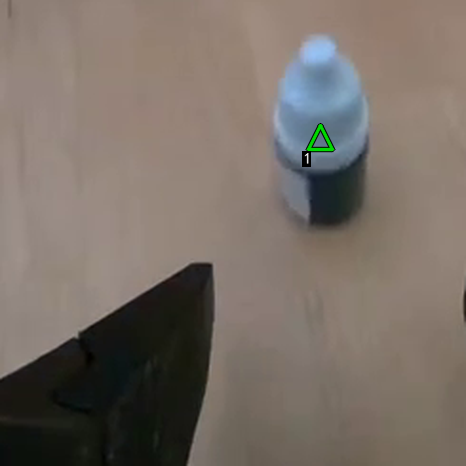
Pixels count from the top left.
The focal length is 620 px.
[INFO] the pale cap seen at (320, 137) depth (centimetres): 11
